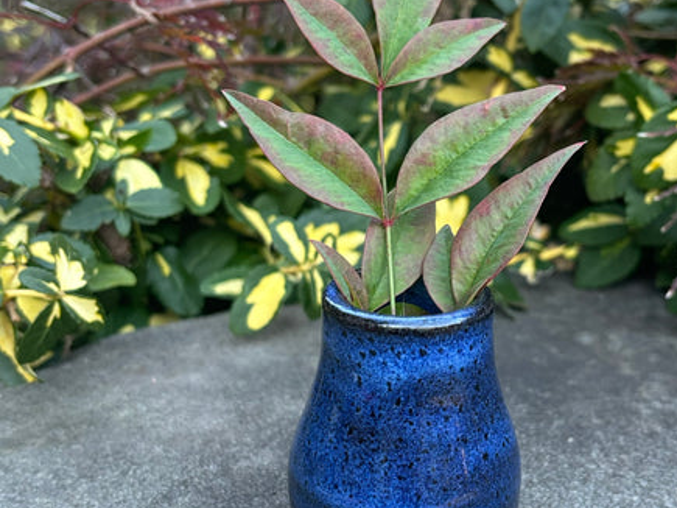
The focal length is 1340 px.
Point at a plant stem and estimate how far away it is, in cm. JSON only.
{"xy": [385, 201], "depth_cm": 41.6}
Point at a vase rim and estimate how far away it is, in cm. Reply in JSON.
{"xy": [406, 321], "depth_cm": 39.9}
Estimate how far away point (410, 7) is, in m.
0.408
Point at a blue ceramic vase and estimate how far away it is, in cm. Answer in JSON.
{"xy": [405, 452], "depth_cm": 40.6}
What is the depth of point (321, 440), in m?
0.419
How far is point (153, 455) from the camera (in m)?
0.505
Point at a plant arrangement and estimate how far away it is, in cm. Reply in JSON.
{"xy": [428, 153], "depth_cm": 40.9}
